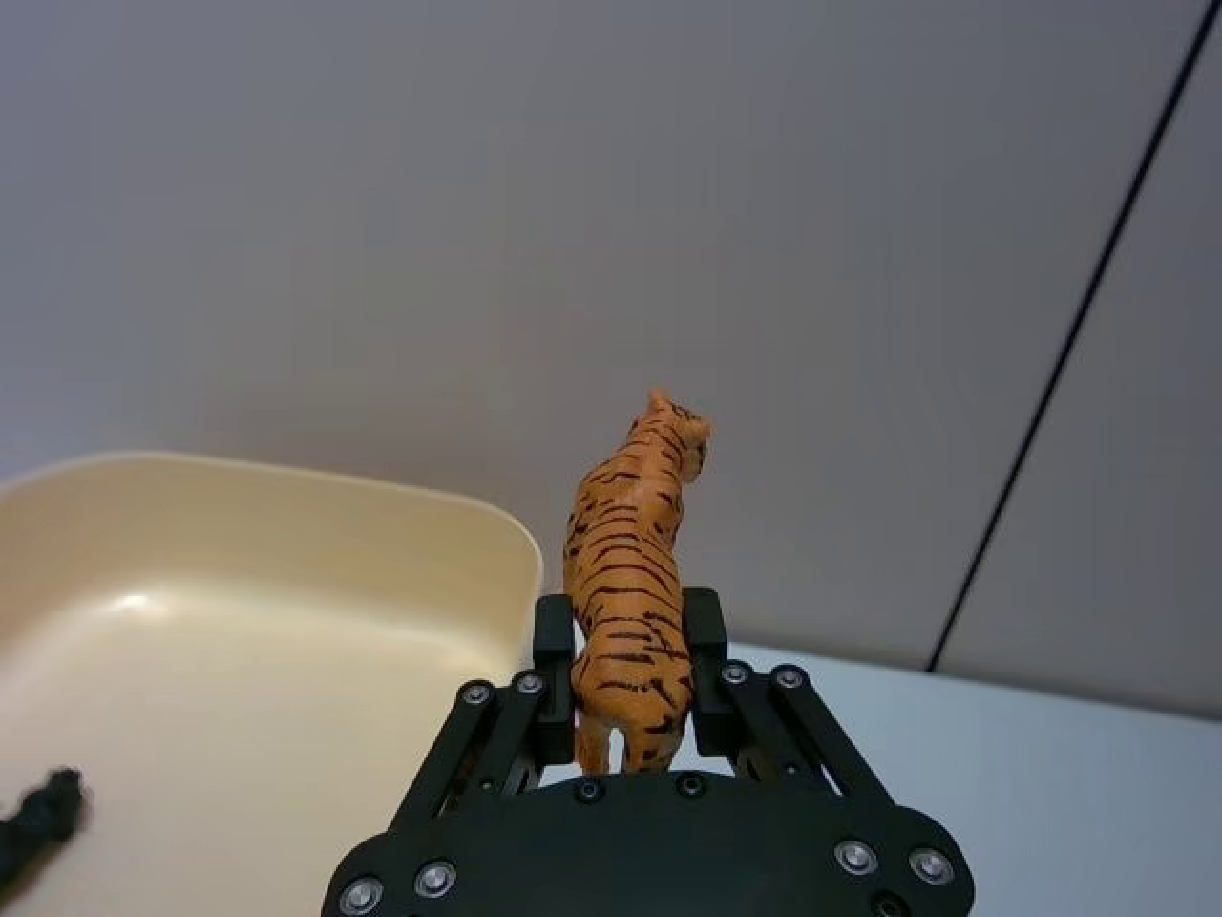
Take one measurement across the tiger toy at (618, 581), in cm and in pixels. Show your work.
True span ≈ 2.6 cm
Opposite edges: (563, 578), (679, 586)
Span in the image = √((679 - 563)² + (586 - 578)²) = 116 px
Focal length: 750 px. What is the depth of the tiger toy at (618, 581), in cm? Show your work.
Depth = focal length · true span / span in the image = 750 · 2.6 / 116 = 16.8 cm
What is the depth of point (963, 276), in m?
0.32
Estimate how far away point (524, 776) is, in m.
0.14
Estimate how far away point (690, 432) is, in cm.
19.1
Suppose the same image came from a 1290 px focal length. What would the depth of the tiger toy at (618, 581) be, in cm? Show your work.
Depth = focal length · true span / span in the image = 1290 · 2.6 / 116 = 28.9 cm
